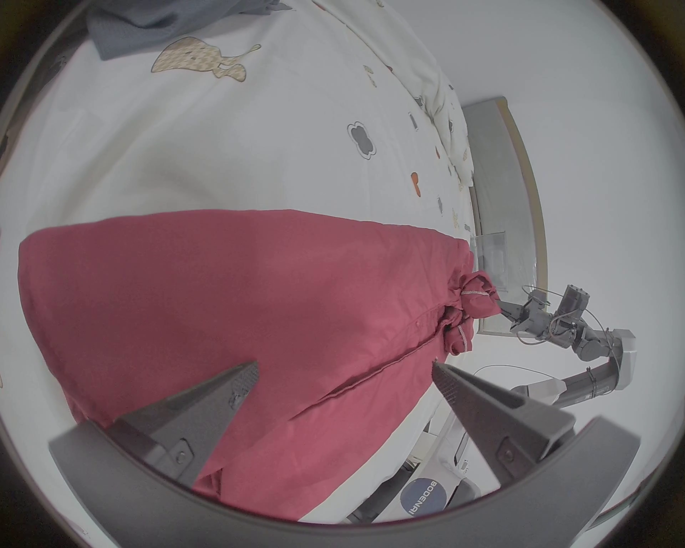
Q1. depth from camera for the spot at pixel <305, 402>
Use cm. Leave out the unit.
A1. 10.4

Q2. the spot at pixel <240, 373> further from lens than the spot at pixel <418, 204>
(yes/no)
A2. No.

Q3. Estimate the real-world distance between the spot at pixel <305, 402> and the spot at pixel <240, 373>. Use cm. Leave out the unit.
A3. 5.4

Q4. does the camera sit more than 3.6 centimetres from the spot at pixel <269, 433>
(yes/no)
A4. Yes.

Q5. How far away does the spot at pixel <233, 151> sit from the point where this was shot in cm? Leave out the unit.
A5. 8.6

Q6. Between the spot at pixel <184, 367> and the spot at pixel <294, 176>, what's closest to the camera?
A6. spot at pixel <184, 367>

